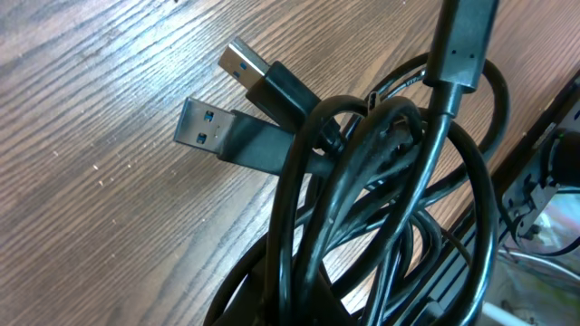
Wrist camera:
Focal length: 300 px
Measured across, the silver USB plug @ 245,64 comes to 1 cm.
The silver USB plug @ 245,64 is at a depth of 8 cm.
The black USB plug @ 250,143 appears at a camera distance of 8 cm.
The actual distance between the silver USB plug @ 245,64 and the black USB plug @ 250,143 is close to 2 cm.
